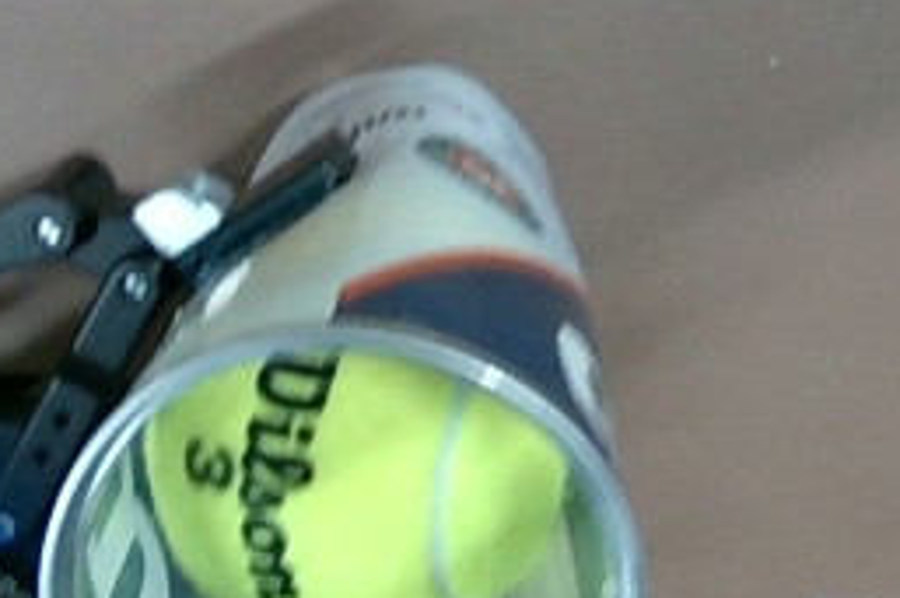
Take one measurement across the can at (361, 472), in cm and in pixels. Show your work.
Real span ≈ 8.2 cm
Endpoints: (46, 541), (607, 419)
Span in pixels = √((607 - 46)² + (541 - 419)²) = 574 px
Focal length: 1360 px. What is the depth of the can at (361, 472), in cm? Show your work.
Depth = focal length · real span / span in pixels = 1360 · 8.2 / 574 = 19.4 cm
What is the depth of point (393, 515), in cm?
20.0
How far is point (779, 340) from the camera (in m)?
0.394
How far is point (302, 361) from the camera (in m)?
0.192
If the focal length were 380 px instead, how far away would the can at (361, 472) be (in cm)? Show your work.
Depth = focal length · real span / span in pixels = 380 · 8.2 / 574 = 5.4 cm
